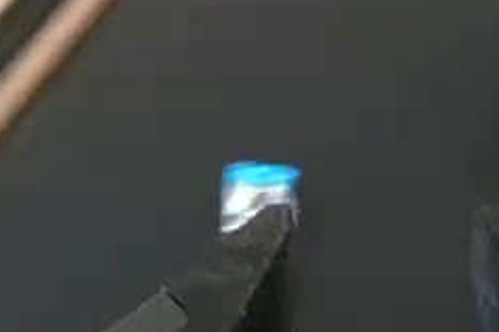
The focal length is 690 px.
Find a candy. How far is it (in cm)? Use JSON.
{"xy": [261, 185], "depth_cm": 35.6}
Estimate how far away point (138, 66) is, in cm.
38.0
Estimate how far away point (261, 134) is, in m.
0.38
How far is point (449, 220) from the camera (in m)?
0.38
